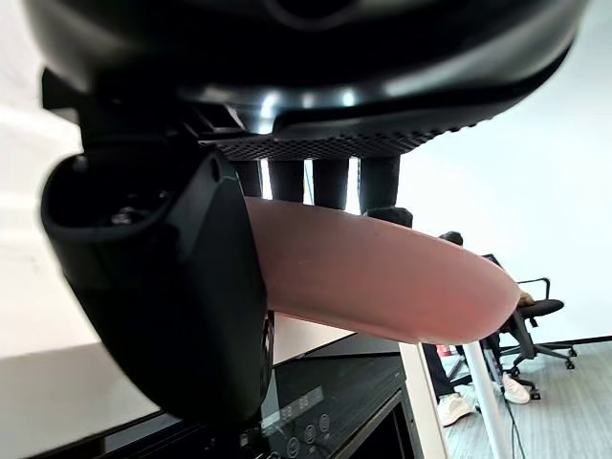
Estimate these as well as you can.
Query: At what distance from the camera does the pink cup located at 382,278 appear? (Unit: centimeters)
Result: 8.4 centimeters
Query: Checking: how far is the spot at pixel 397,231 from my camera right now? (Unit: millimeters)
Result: 86 millimeters
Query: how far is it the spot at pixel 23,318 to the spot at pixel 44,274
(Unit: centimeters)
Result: 2.4 centimeters
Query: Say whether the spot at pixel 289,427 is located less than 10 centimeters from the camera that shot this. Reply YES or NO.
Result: NO
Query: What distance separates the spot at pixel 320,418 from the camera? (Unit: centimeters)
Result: 28.7 centimeters
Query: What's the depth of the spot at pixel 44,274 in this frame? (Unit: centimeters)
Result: 14.0 centimeters
